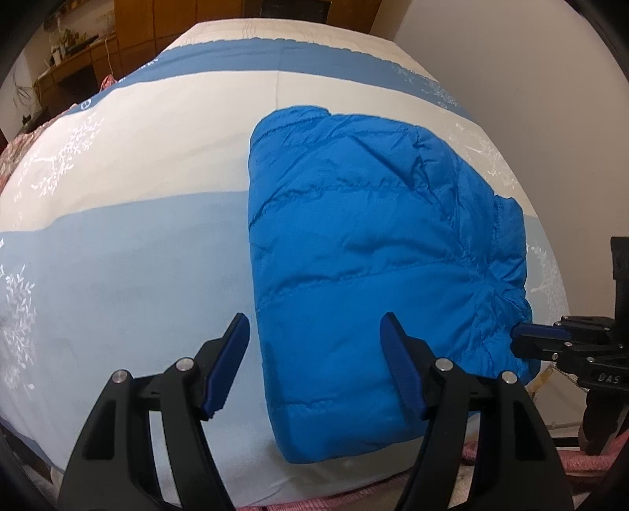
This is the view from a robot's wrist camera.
does the spot at pixel (361, 170) sit closer to the lens than the jacket located at (374, 275) does
(yes/no)
No.
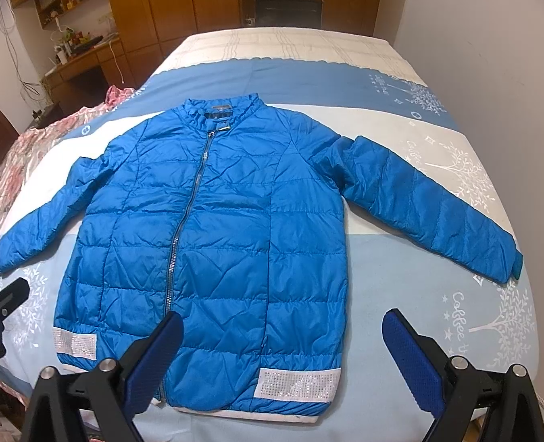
does the blue quilted jacket located at (210, 240) sit closer to the lens than the spot at pixel (361, 83) does
(yes/no)
Yes.
